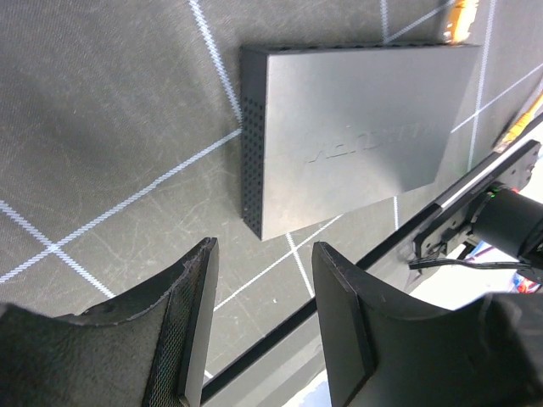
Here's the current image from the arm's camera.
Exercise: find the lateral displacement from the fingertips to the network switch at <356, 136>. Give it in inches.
right 2.0 in
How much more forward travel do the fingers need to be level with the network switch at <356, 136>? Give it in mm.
68 mm
